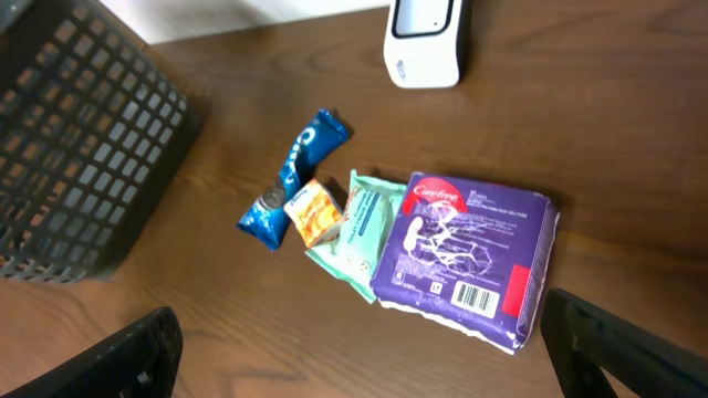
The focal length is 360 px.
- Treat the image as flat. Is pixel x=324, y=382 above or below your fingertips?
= below
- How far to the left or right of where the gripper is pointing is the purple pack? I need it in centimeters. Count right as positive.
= +8.3
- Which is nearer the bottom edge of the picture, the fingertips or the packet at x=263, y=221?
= the fingertips
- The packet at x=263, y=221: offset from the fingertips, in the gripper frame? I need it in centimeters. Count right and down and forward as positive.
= [-10.7, +13.5, +30.9]
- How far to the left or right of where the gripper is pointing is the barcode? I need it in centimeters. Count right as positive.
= +9.2
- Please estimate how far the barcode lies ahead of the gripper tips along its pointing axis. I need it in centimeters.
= 13.8
